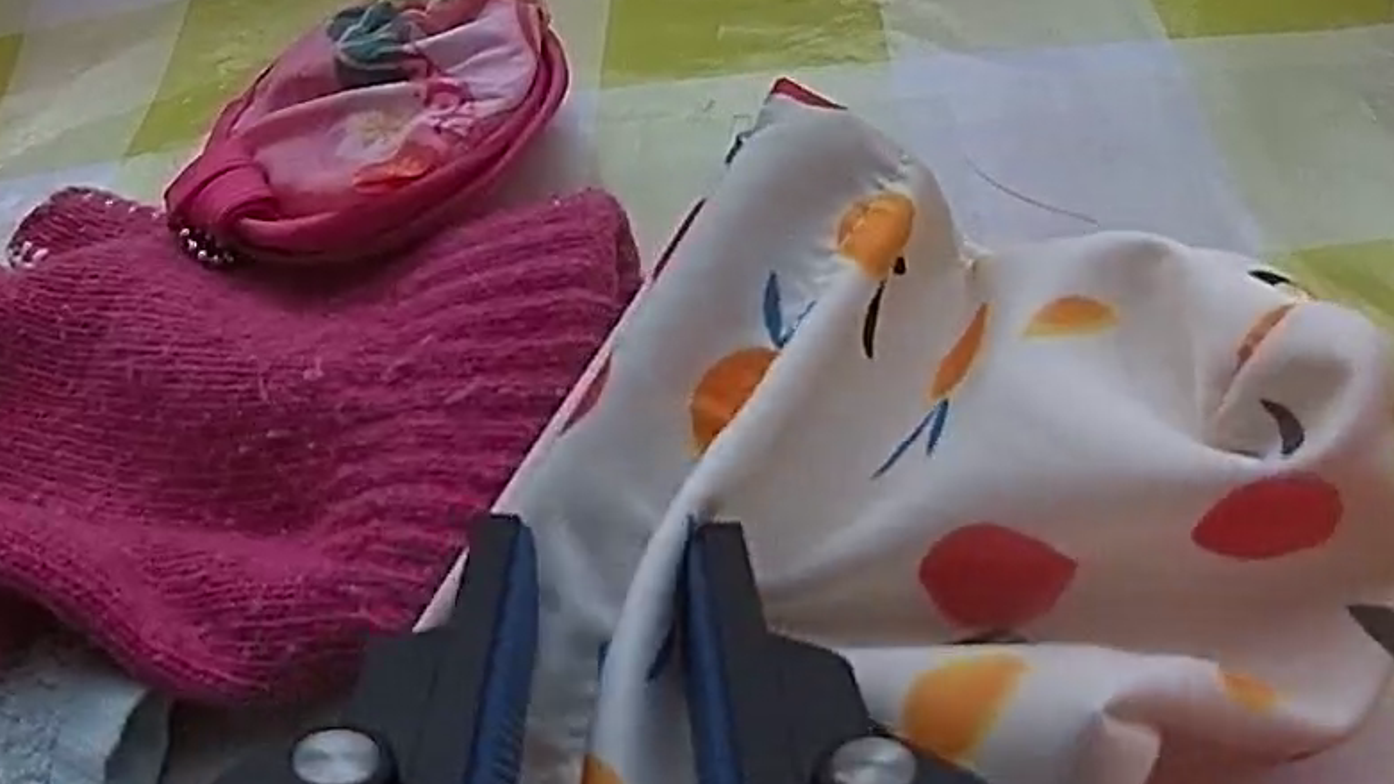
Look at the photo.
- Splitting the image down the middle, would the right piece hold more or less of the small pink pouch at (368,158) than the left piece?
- less
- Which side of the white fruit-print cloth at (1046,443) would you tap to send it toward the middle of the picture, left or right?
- right
